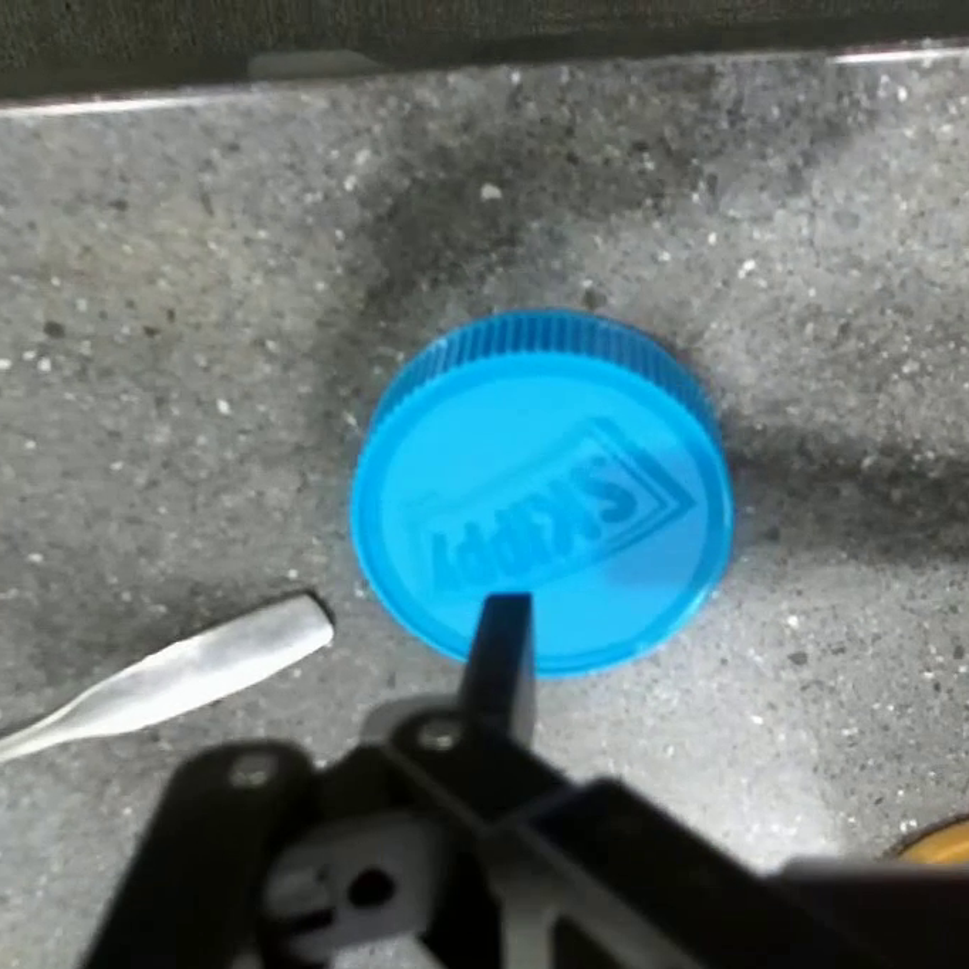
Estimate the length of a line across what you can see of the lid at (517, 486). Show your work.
Physical size ~ 6.9 cm
Endpoints: (359, 452), (733, 533)
Size in pixels = sqrt((733 - 359)**2 + (533 - 452)**2) = 383 px
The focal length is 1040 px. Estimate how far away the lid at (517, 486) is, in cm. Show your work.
Distance = focal length * physical size / size in pixels = 1040 * 6.9 / 383 = 18.7 cm
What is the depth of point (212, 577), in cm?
21.9
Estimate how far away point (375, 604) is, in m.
0.224
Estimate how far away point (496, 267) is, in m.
0.190
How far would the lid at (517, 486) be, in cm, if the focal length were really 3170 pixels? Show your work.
Distance = focal length * physical size / size in pixels = 3170 * 6.9 / 383 = 57.1 cm
